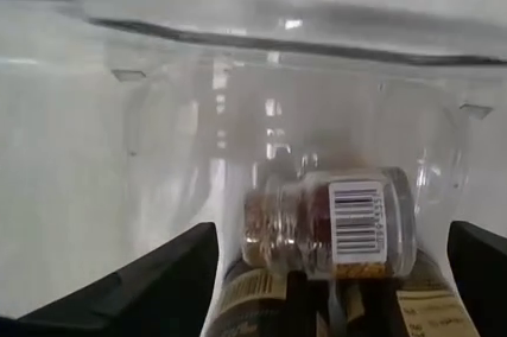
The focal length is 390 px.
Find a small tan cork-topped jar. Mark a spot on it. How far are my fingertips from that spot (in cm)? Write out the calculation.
Where the fingertips would meet: at (338, 237), depth ≈ 10.9 cm
Small tan cork-topped jar: at (329, 223), depth ≈ 13.6 cm
Ahead = object depth - fingertip depth = 13.6 - 10.9 = 2.7 cm
Right of the fingertips ≈ 0.0 cm
Down from the fingertips ≈ 0.0 cm
Straight-line distance = sqrt(ahead^2 + right^2 + down^2) = sqrt(2.7^2 + 0.0^2 + 0.0^2) = 2.7 cm
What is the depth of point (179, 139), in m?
0.17
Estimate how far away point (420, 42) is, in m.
0.15
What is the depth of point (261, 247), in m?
0.15
